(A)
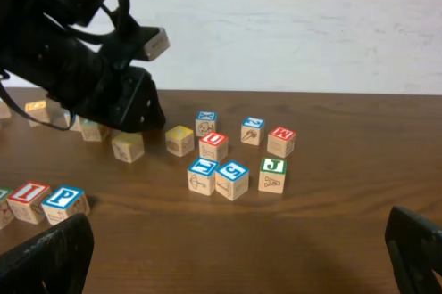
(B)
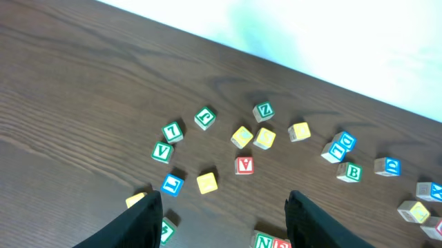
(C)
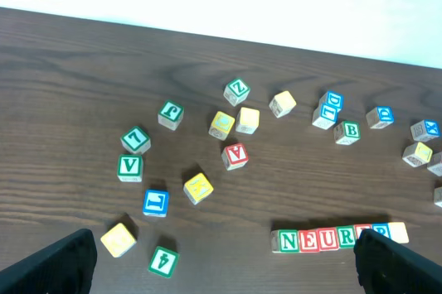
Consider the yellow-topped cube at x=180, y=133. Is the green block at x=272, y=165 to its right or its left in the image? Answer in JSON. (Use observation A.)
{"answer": "right"}
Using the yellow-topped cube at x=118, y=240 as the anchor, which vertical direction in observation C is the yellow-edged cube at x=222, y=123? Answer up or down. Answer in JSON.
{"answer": "up"}
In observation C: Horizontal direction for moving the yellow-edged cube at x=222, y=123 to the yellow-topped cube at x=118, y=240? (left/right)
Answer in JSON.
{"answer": "left"}
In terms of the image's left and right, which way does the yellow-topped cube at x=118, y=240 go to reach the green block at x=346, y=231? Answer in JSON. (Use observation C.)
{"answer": "right"}
